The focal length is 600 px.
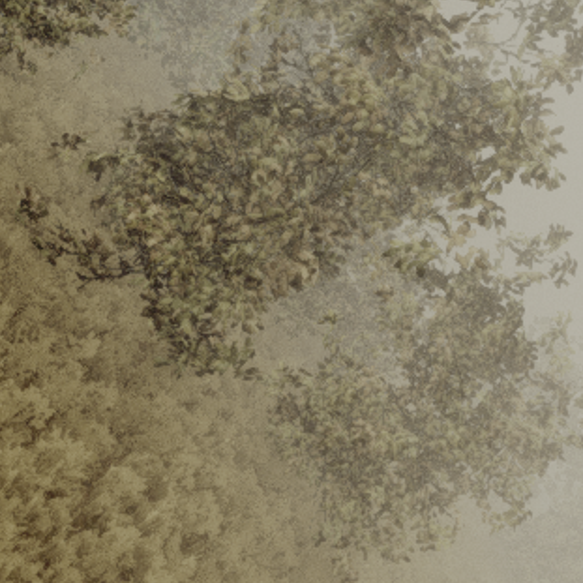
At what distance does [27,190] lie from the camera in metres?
6.99

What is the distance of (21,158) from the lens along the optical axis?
9206 mm

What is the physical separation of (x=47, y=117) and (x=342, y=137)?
7301 millimetres

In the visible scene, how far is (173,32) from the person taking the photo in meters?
15.3

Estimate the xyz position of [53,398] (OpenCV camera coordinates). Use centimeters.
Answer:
(-276, 120, 727)

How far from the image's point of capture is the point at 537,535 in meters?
21.8

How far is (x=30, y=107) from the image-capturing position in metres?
10.5

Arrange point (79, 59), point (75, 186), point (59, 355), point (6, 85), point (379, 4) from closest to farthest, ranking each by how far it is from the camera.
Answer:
point (379, 4) < point (59, 355) < point (6, 85) < point (75, 186) < point (79, 59)

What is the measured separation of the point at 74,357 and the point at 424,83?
570 cm

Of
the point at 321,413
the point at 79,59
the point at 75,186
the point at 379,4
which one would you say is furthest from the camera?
the point at 79,59

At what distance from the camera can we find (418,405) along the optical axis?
32.3ft

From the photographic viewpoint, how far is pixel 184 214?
6.96 metres

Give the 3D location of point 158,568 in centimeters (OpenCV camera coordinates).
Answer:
(-144, 298, 696)

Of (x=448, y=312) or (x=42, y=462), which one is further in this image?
(x=448, y=312)

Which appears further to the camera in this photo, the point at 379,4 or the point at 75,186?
the point at 75,186

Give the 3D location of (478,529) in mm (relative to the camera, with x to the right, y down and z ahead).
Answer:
(6162, 7645, 20229)

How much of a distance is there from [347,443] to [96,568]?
12.0 ft

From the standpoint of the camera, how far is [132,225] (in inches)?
279

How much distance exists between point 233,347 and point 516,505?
5413 millimetres

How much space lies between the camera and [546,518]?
2240 cm

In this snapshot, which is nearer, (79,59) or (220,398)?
(220,398)

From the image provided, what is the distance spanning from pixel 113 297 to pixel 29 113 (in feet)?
11.0

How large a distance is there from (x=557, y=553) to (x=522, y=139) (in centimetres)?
1866
